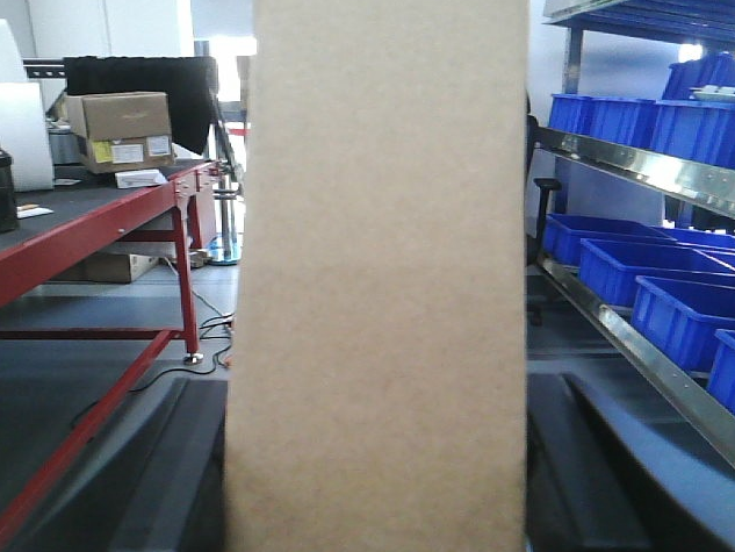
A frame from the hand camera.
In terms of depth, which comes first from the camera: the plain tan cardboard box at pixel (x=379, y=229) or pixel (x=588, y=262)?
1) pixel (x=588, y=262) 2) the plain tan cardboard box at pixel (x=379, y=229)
2
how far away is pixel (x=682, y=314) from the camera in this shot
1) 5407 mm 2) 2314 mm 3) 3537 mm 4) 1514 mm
4
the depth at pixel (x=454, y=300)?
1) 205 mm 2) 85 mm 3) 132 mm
2
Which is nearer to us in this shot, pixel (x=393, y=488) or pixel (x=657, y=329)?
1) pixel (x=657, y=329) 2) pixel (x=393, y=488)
2
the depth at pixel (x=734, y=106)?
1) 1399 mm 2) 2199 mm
1
